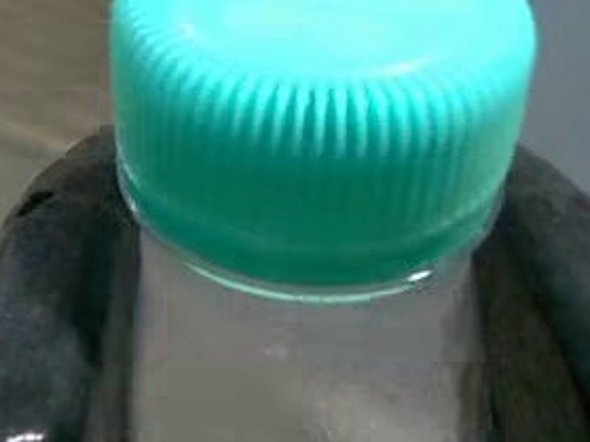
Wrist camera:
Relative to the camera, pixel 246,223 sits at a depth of 6.3 centimeters.
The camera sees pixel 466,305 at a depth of 7.6 centimeters.
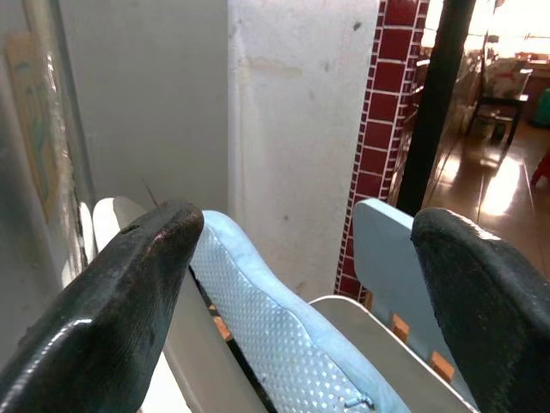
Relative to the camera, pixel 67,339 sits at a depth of 5.5 centimeters.
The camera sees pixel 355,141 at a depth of 71.4 centimeters.
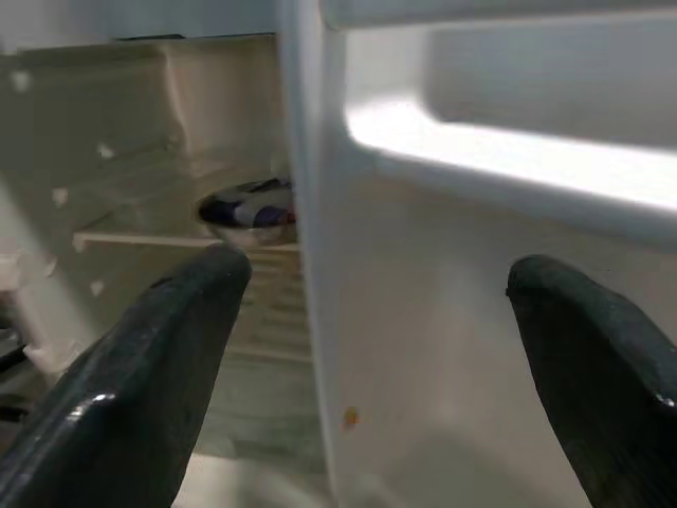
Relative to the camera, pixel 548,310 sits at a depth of 8.3 centimeters.
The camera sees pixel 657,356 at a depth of 6.1 centimeters.
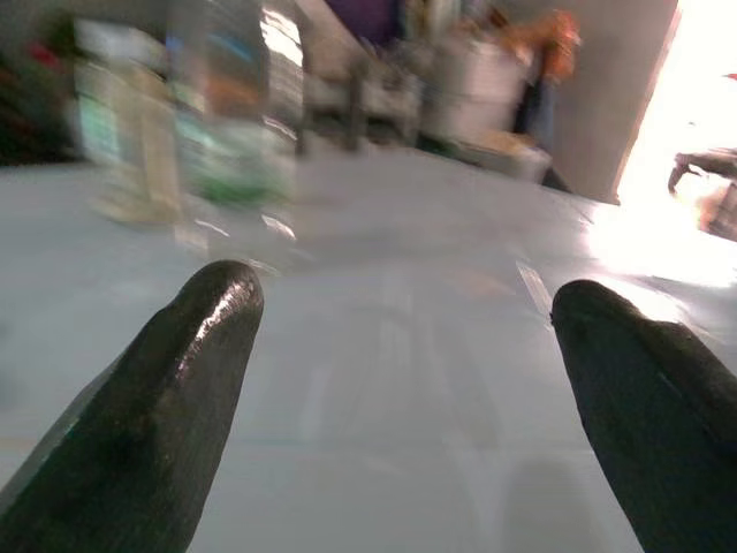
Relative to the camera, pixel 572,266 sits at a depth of 41.2 centimeters.
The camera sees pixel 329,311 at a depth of 28.4 centimeters.
